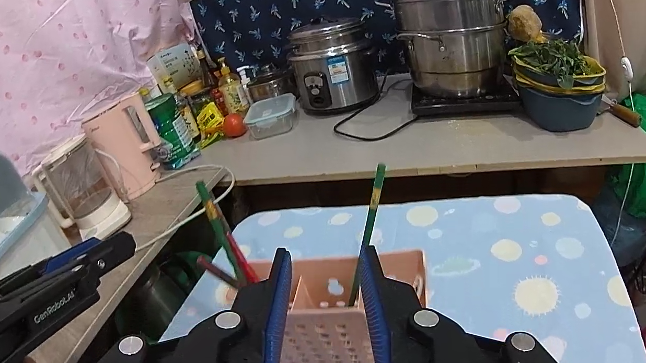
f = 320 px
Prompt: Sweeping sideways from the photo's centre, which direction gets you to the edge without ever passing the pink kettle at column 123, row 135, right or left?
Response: right

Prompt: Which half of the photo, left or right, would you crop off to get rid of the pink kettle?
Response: left

